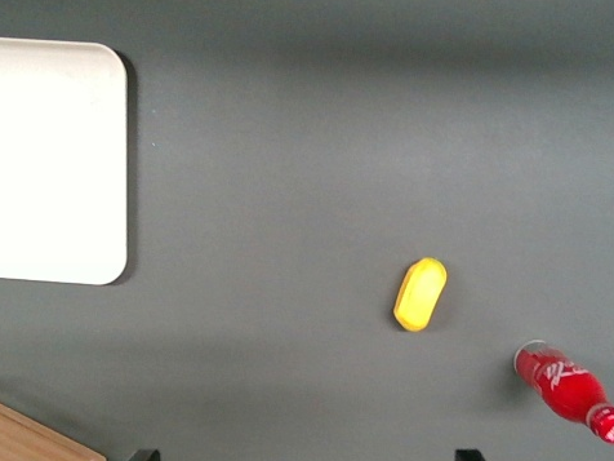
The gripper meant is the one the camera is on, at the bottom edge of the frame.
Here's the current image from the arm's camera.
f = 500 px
Robot, how far are your fingertips from the coke bottle? Report lengths in m. No need to be exact. Reply in plain English.
Answer: The coke bottle is located 0.38 metres from the end effector's fingertips.
